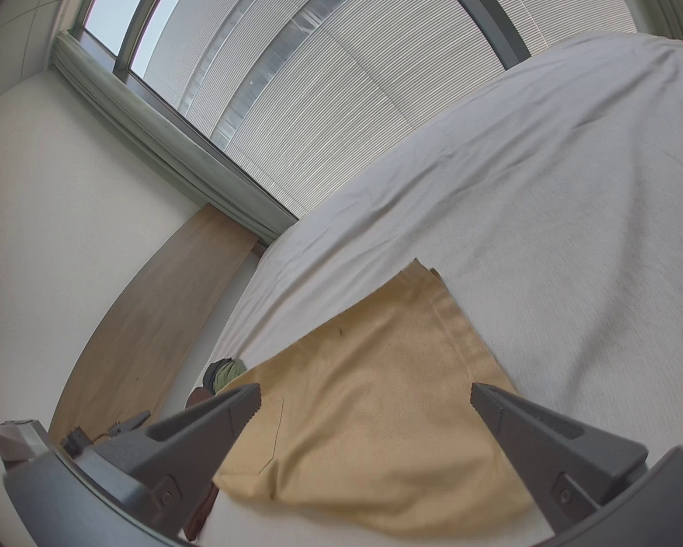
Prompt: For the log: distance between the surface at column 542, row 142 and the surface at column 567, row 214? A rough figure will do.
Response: 17 centimetres

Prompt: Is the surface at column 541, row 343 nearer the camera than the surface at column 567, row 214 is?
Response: Yes

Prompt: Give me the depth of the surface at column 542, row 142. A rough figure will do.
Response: 22 centimetres

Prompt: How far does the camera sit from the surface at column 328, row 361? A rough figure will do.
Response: 28 centimetres

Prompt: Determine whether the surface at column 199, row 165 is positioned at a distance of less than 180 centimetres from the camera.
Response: Yes

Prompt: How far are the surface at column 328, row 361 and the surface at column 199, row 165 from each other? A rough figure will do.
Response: 126 centimetres

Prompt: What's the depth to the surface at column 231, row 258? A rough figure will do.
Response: 121 centimetres

